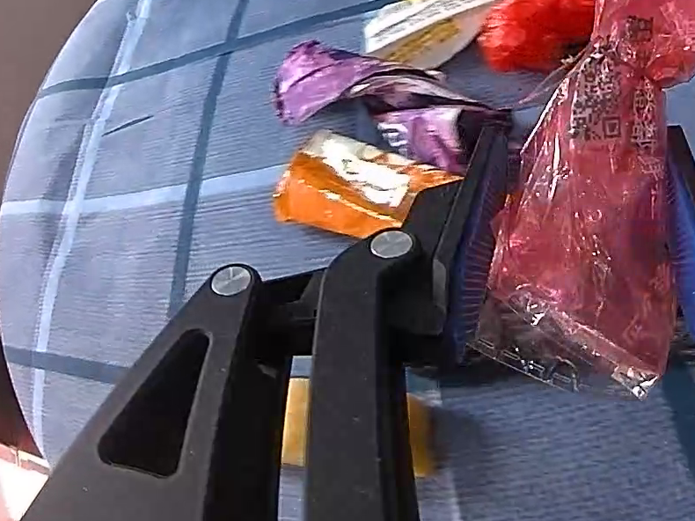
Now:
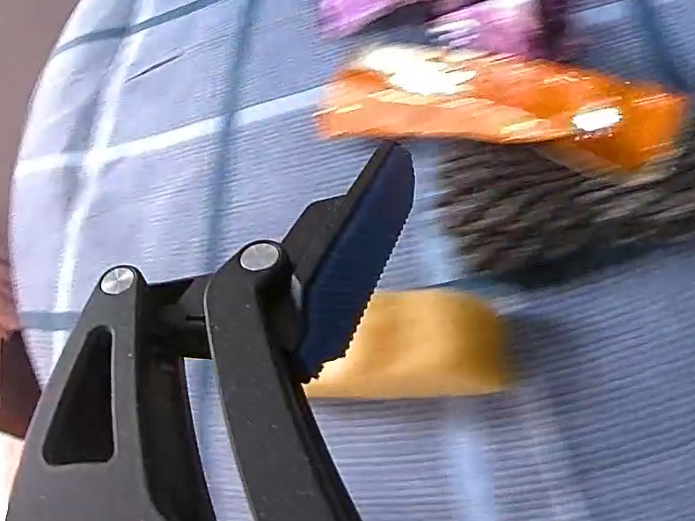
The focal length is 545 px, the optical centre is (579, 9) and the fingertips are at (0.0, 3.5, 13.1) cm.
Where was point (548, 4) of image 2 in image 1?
[469, 122]
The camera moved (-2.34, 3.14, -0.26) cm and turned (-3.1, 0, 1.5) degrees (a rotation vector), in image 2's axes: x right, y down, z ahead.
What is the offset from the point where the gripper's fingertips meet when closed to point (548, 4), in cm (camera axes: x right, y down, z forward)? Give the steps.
Same point in image 1: (469, 122)
Lens distortion: small
Corrected for the turn = (469, 122) rotated by (3.1, 0, -1.5) degrees = (473, 94)
Parallax in y = 94 − 4 = 90 px
Pixels from centre = 94 − 9 = 85 px
Depth = (focal length × move down − pixels from centre × move ahead) / parallax = (545 × 3.14 − 85 × (-0.26)) / 90 = (1711.3 − (-22.1)) / 90 = 1733.4 / 90 = 19.3 cm
Right of the camera = (x − centre x) × depth / focal length = (548 − 579) × 19.3 / 545 = -1.1 cm
Down from the camera = (y − centre y) × depth / focal length = (4 − 9) × 19.3 / 545 = -0.2 cm
Offset = (right, down, depth) − fingertips = (-1.1, -0.2, 19.3) − (0.0, 3.5, 13.1) = (-1.1, -3.7, 6.2) cm
If I closed now, would that point be between the fingertips? no
